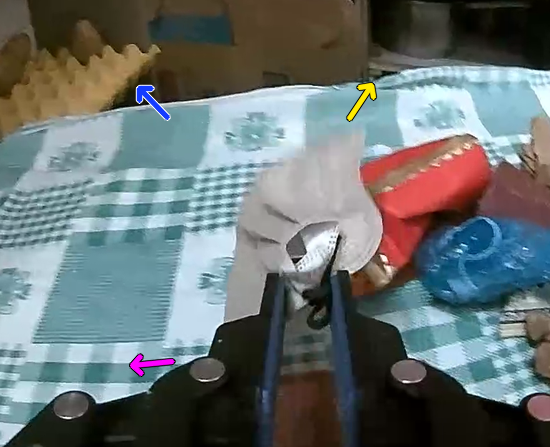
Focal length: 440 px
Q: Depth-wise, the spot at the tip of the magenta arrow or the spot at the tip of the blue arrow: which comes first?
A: The spot at the tip of the magenta arrow.
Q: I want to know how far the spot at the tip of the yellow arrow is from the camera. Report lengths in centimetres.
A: 37.8 cm.
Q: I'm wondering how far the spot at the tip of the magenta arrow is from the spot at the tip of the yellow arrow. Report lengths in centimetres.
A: 30.5 cm.
